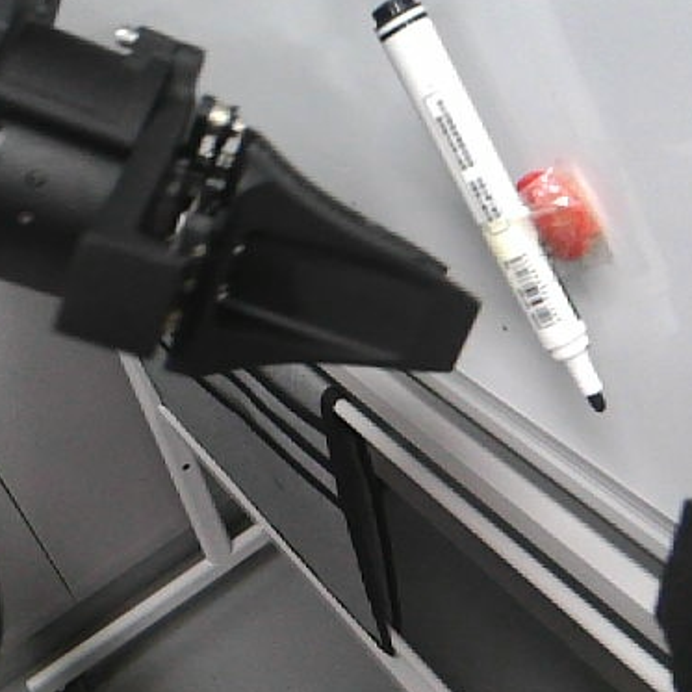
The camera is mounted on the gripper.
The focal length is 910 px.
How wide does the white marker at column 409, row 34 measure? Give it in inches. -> I'd put it at 0.6 inches.
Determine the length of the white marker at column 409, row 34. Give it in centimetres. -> close to 13.7 centimetres
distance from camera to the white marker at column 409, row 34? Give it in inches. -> Approximately 10.2 inches.
